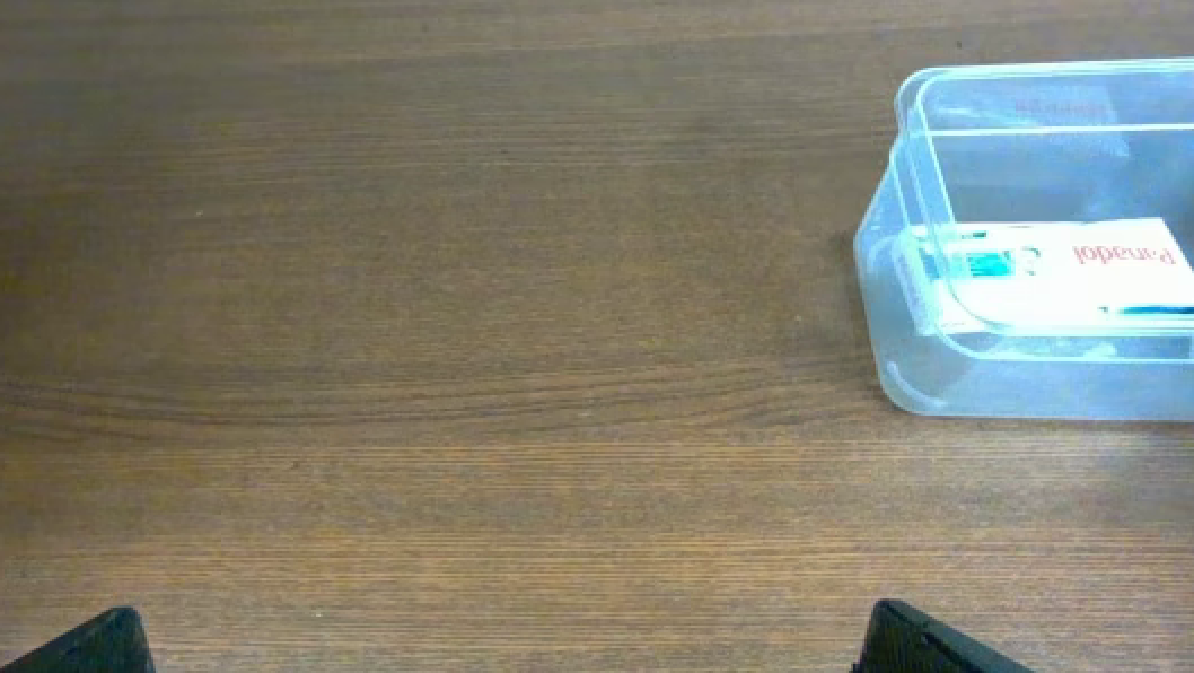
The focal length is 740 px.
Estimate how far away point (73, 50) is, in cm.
51.5
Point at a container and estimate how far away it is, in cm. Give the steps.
Position in the image: (1043, 238)
Edge pixels: (1043, 64), (1043, 416)
Span in the image = 416 - 64 = 352 px
True span: about 15.5 cm
Distance = focal length * true span / span in the image = 740 * 15.5 / 352 = 32.6 cm
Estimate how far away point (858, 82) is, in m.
0.451
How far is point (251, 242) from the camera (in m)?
0.425
